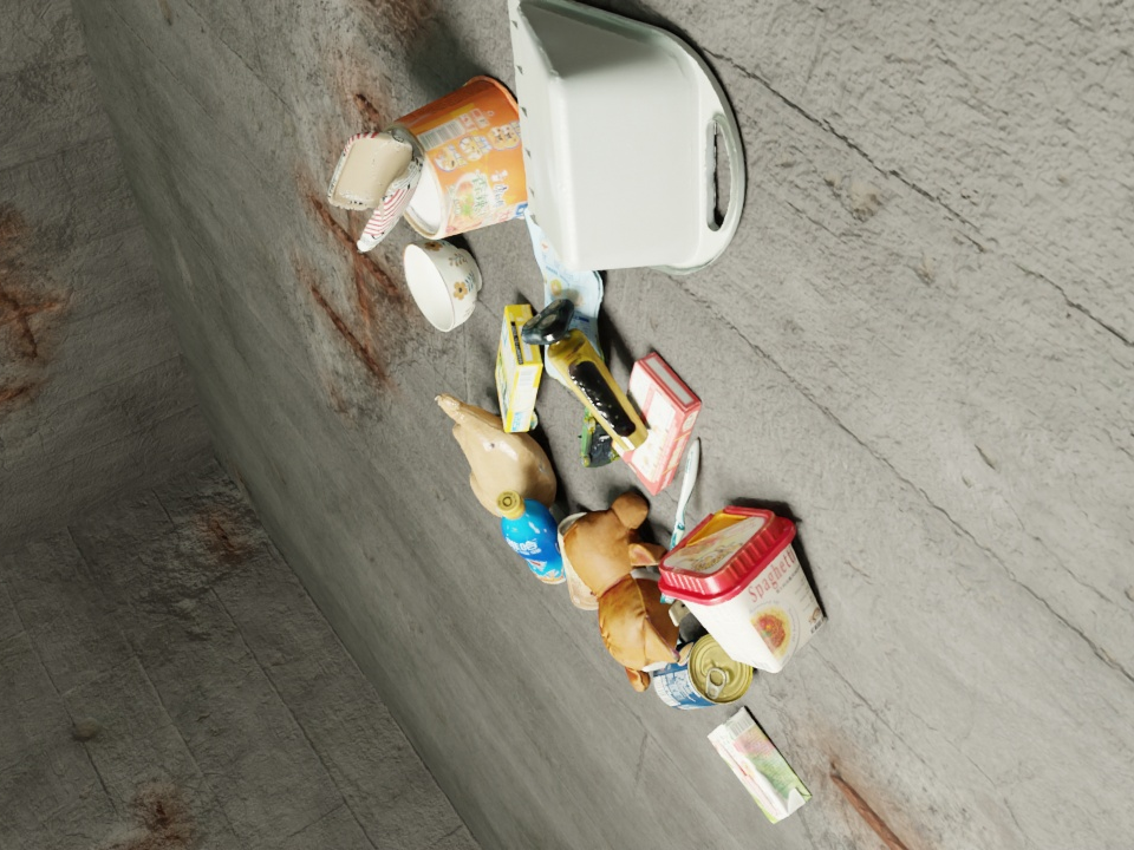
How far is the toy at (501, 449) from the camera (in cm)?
135.3
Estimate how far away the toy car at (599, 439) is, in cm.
117.5
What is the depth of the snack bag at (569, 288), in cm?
111.4
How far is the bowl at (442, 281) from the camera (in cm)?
130.5
